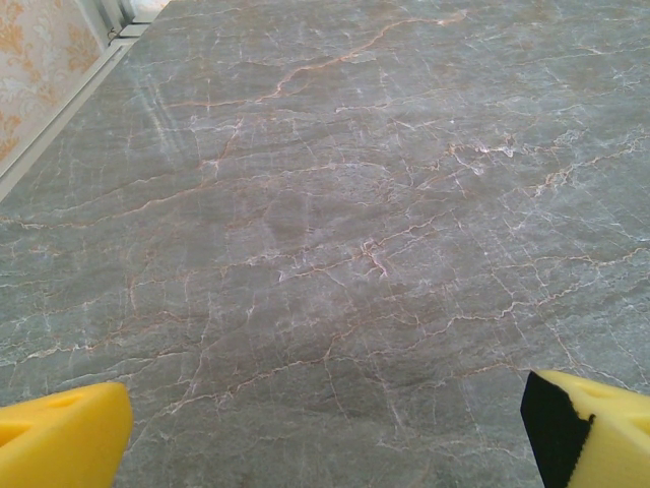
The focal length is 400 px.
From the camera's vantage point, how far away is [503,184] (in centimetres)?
21.6

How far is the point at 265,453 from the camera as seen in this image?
145 mm

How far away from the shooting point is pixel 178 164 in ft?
0.81

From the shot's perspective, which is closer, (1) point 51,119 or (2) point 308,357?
(2) point 308,357

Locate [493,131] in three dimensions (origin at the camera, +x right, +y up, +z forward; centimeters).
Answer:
(10.6, 6.9, 24.3)

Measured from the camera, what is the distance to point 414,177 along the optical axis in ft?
0.73

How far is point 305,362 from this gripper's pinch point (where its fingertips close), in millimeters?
73

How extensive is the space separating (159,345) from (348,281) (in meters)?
0.09

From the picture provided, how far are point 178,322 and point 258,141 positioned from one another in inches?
5.00

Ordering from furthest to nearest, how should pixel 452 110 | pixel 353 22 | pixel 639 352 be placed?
1. pixel 353 22
2. pixel 452 110
3. pixel 639 352

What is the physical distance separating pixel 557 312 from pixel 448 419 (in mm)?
68

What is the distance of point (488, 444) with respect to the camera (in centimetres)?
14.1

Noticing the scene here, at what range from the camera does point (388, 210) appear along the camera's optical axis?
21.1cm

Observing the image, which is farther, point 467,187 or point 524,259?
point 467,187

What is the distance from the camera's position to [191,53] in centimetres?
33.3

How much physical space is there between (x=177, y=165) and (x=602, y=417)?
23.9 cm

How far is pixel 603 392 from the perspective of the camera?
0.08 meters

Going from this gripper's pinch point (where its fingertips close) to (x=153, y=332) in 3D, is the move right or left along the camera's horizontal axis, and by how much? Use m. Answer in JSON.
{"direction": "left", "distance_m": 0.076}

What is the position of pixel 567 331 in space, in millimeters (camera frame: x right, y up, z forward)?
(102, -36, 164)

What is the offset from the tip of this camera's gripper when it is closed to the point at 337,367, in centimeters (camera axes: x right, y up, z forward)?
(0.6, -1.5, 6.9)

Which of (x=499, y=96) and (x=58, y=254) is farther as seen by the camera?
(x=499, y=96)

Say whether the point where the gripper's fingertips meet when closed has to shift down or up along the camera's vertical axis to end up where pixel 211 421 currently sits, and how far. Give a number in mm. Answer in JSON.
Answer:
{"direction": "down", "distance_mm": 33}

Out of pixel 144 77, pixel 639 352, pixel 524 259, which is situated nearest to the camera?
pixel 639 352

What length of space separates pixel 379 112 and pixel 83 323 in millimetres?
209

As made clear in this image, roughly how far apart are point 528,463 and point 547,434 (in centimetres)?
6.7

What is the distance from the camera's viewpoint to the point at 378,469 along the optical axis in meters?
0.14

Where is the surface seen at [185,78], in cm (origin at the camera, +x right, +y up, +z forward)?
(-10.5, 12.9, 30.8)
